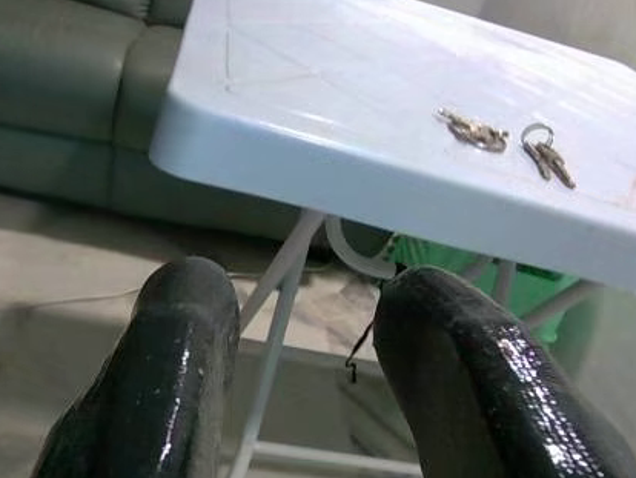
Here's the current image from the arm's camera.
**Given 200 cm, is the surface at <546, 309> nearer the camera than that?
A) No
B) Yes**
B

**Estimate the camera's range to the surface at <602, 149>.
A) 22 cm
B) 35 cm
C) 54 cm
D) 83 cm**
C

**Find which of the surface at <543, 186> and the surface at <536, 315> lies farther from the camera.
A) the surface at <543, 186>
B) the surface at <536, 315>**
B

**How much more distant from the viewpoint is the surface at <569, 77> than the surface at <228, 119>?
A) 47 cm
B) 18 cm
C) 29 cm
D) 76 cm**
A

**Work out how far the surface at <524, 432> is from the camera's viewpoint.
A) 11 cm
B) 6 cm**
B

